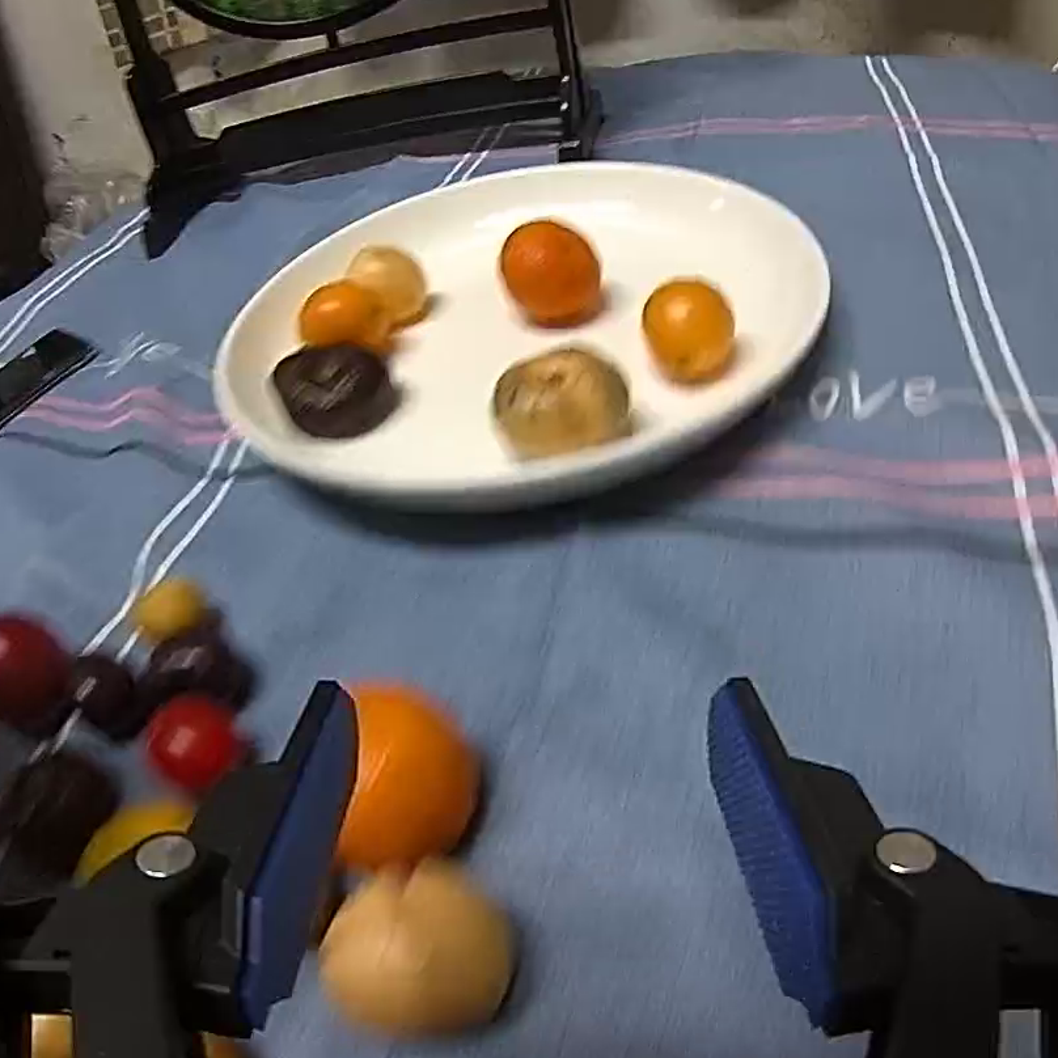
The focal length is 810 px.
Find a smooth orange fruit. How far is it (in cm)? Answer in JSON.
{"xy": [545, 263], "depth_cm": 32.3}
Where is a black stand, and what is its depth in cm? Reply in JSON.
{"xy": [195, 168], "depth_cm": 59.2}
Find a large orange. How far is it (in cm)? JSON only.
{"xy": [414, 788], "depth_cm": 16.6}
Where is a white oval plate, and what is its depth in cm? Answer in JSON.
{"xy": [654, 221], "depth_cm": 37.7}
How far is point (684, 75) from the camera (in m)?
0.592
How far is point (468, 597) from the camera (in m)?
0.242
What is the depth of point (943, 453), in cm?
24.0
